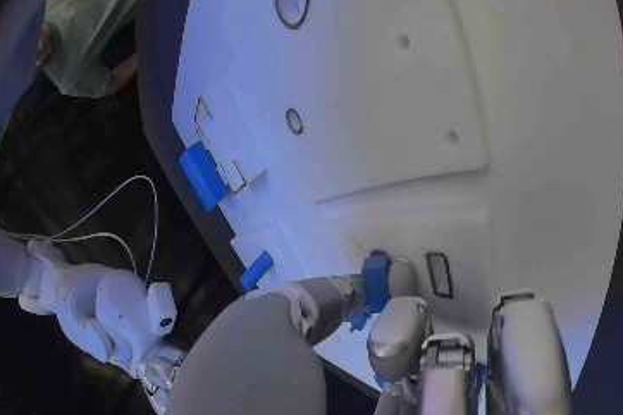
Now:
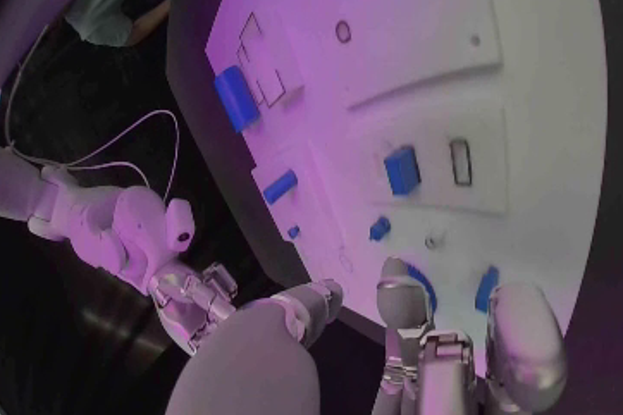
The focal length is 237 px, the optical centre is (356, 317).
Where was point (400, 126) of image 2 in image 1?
[370, 228]
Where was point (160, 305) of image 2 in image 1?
[150, 392]
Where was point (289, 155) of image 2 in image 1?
[263, 236]
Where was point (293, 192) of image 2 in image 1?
[272, 272]
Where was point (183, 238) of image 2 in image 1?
[165, 323]
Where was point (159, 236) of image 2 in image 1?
[141, 324]
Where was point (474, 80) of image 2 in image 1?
[454, 183]
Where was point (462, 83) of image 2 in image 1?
[439, 186]
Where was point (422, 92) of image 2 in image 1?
[392, 193]
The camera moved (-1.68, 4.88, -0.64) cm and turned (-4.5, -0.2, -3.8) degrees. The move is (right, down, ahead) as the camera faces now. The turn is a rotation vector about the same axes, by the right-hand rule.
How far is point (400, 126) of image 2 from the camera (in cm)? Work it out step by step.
In image 1: (370, 228)
Lens distortion: too large to triangulate
Depth by eye ≈ 13.1 cm
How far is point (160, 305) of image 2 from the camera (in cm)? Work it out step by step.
In image 1: (150, 392)
Lens distortion: too large to triangulate
Depth by eye ≈ 24.3 cm
